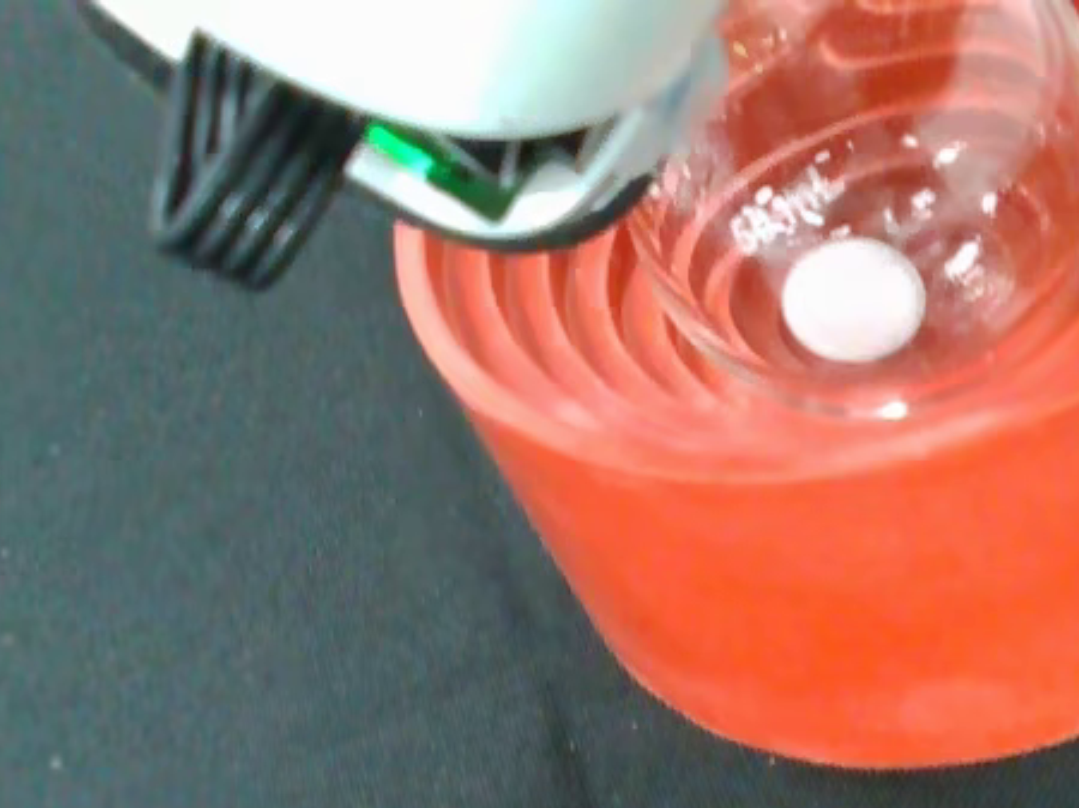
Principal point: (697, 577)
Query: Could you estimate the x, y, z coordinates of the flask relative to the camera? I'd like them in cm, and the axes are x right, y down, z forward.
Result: (1.9, -3.6, 14.6)
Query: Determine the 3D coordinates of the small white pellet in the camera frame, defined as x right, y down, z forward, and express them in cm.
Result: (1.5, -2.7, 14.4)
